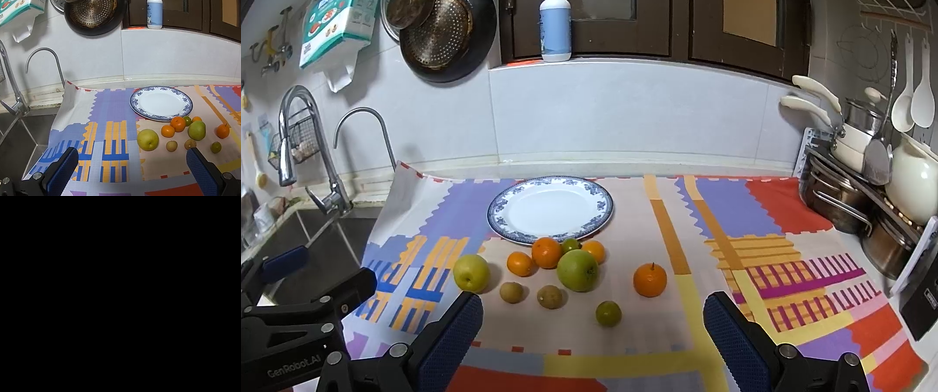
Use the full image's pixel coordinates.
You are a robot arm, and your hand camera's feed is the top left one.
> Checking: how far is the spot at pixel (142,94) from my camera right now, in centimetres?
~49.1 centimetres
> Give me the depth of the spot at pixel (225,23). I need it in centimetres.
~41.8 centimetres
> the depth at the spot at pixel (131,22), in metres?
~0.481 metres
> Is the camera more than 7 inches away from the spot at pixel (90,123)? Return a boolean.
True
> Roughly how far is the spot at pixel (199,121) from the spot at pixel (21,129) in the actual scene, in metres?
~0.721 metres
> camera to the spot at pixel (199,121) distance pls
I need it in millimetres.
~283 millimetres
